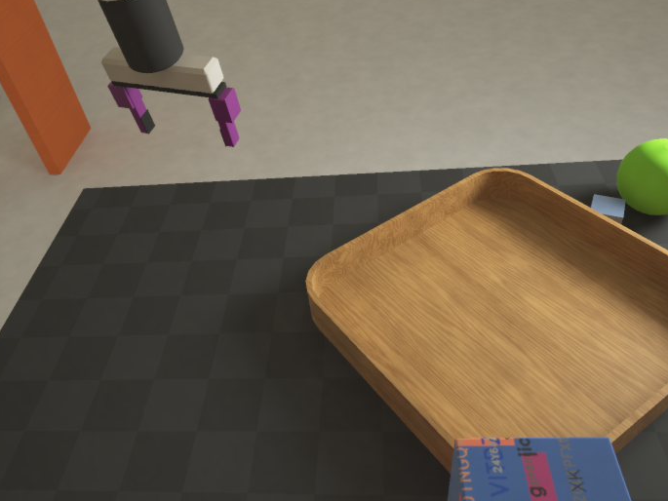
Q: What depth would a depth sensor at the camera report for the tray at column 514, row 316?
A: 550 mm
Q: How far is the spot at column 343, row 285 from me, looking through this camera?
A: 600 mm
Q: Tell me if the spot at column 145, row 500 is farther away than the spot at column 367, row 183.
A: no
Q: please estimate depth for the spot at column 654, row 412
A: 445 mm
